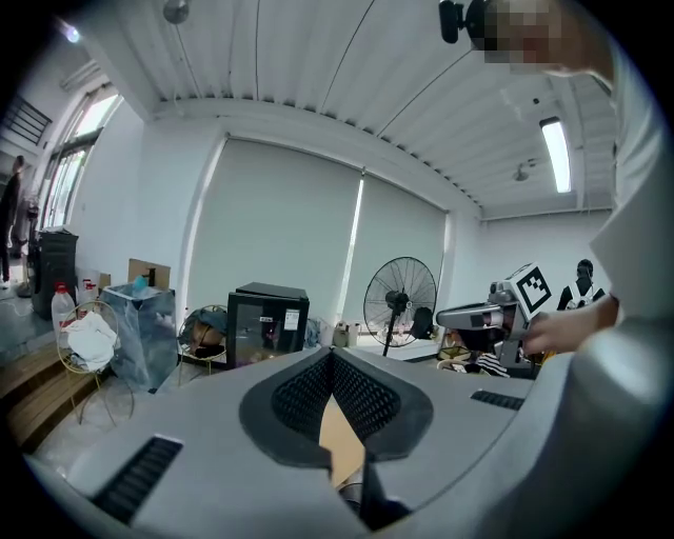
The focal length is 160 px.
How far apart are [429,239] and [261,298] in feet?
8.350

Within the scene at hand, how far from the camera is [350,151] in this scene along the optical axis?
1631 millimetres

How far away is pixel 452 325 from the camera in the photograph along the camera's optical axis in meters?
0.217

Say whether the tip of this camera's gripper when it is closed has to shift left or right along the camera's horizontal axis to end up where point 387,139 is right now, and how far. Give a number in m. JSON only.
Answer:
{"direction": "right", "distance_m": 0.652}

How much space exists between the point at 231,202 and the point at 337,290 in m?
1.536

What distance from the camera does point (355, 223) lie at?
6.206 ft

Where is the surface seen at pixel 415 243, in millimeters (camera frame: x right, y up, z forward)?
(1205, 421, 2216)

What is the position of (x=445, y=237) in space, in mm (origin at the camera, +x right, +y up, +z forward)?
(1950, 606, 2436)

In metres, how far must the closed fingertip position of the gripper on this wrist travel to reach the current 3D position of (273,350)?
0.784

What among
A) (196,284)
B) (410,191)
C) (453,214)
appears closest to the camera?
(196,284)

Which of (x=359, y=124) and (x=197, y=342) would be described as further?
(x=359, y=124)

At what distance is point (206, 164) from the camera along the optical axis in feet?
3.903

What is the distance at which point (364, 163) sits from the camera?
1785 millimetres

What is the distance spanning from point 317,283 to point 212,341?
1.180m

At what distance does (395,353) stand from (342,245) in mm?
1617

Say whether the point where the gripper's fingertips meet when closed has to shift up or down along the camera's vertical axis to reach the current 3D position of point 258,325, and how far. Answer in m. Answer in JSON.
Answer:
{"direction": "down", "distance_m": 0.205}

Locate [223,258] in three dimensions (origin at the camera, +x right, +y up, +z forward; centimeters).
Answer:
(-113.9, 13.8, 144.2)

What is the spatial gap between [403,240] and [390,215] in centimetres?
41.0

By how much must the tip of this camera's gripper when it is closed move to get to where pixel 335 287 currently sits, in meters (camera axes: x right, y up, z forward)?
(-0.001, -0.139, 1.770)

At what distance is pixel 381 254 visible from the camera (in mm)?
2032

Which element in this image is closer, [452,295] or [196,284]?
[196,284]

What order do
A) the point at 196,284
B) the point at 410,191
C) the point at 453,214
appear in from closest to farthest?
the point at 196,284 → the point at 410,191 → the point at 453,214

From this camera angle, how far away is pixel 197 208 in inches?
49.76

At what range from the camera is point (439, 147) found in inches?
58.63

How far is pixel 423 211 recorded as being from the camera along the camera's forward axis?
2.252 metres

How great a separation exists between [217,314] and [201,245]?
2.472ft

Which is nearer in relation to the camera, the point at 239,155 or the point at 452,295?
the point at 239,155
